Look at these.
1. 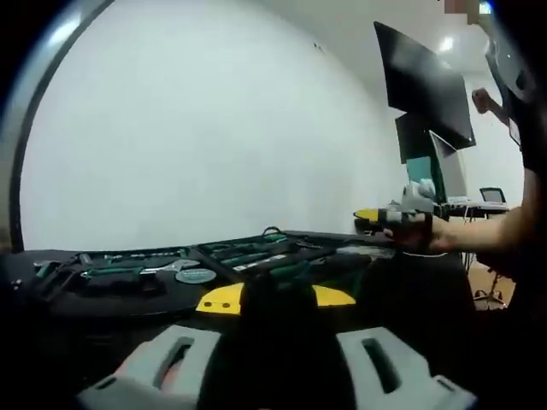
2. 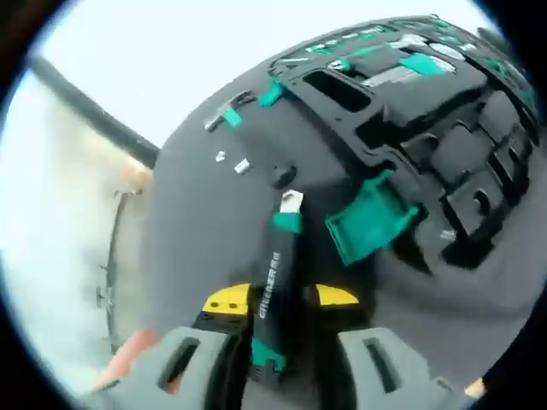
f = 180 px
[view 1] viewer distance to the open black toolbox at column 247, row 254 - 0.342 metres
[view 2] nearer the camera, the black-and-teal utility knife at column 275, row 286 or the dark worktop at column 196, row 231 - the black-and-teal utility knife
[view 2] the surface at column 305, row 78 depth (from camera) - 0.172 metres
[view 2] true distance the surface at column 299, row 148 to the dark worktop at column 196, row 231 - 0.151 metres
